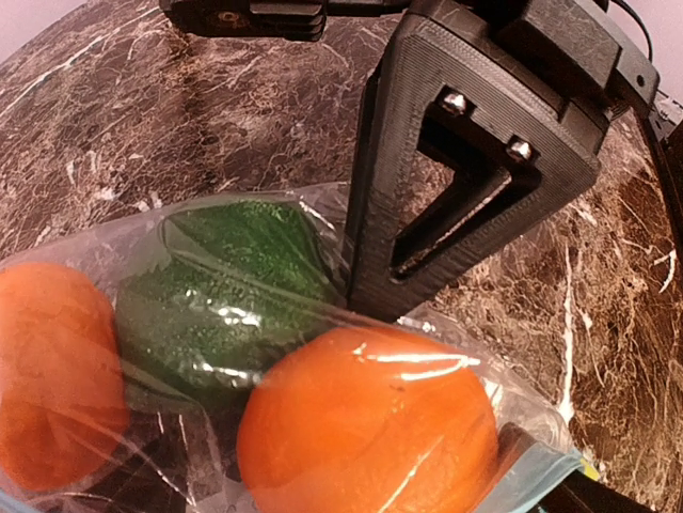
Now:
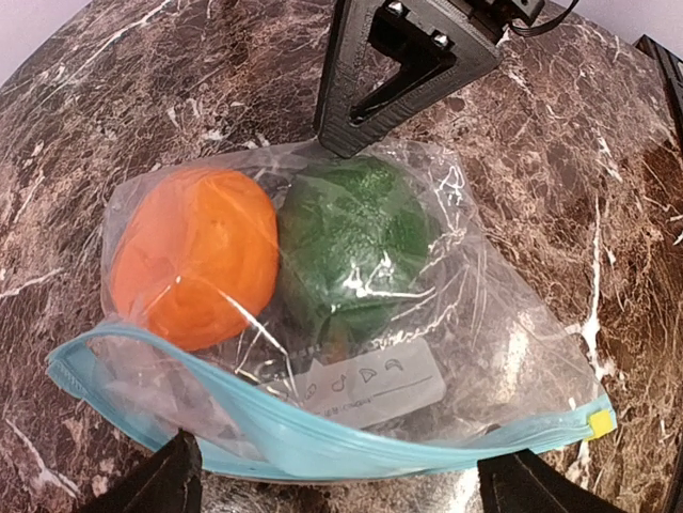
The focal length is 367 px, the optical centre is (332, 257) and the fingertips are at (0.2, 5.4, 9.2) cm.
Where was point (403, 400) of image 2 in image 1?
out of view
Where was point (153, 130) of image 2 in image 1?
[49, 188]
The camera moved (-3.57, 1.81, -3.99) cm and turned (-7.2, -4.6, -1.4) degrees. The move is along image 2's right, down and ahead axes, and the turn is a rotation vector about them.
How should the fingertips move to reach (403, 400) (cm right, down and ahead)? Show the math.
Same point in image 1: out of view, so can't triangulate
Estimated depth ≈ 15.6 cm
Right of the camera ≈ 3.2 cm
Down from the camera ≈ 6.5 cm
From the fingertips = (right, down, depth) - fingertips = (3.2, 6.5, 15.6) - (0.2, 5.4, 9.2) = (3.0, 1.1, 6.4) cm
Between the fingers? no
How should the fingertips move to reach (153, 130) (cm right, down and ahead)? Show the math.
Same point in image 1: (49, 188)
Lens distortion: too large to triangulate
Estimated depth ≈ 22.7 cm
Right of the camera ≈ -12.6 cm
Down from the camera ≈ -8.9 cm
From the fingertips = (right, down, depth) - fingertips = (-12.6, -8.9, 22.7) - (0.2, 5.4, 9.2) = (-12.8, -14.3, 13.5) cm
Between the fingers? no
